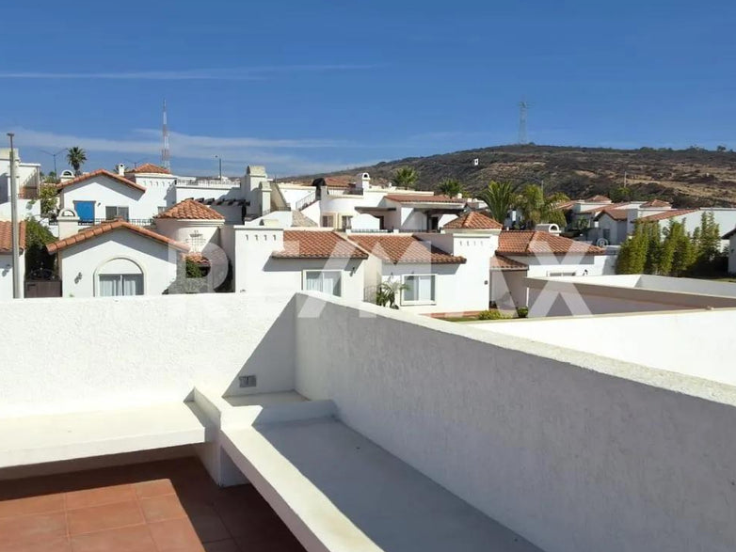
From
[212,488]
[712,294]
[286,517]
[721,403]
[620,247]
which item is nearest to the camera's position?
[721,403]

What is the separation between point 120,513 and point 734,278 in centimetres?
4446

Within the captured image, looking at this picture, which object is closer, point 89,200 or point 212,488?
point 212,488

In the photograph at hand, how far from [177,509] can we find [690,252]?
1728 inches

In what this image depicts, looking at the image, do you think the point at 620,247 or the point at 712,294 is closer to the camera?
the point at 712,294

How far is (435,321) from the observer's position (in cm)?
531

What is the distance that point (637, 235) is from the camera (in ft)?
133

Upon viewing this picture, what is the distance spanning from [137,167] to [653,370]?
169 ft

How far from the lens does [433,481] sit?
5.01 meters

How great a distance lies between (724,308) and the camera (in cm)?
986

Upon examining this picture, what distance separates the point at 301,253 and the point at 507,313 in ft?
36.7

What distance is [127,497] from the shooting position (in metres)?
6.38

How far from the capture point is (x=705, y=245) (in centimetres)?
4603

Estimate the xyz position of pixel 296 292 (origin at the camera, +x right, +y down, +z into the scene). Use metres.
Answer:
(-0.83, 0.20, 7.97)

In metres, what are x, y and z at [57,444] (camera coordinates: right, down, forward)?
(-2.70, 1.47, 6.06)

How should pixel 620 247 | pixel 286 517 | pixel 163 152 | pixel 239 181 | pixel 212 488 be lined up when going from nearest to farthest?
pixel 286 517 → pixel 212 488 → pixel 620 247 → pixel 239 181 → pixel 163 152

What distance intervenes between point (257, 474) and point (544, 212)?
151 feet

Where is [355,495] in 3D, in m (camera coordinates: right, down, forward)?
(-0.09, 1.54, 4.82)

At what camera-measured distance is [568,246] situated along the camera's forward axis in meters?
34.0

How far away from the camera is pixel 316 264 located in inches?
1002

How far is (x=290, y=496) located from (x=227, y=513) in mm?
1535

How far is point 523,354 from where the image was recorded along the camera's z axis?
3.94 metres
